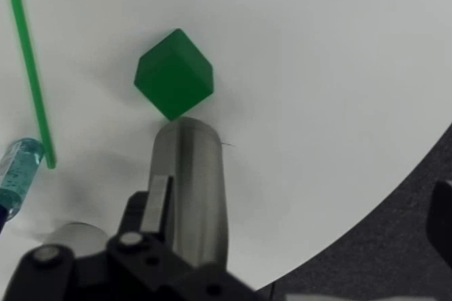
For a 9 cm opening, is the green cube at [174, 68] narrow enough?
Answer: yes
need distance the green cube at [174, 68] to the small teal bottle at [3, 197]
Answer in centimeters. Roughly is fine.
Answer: 20 cm
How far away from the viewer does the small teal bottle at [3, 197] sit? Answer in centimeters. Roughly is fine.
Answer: 46 cm
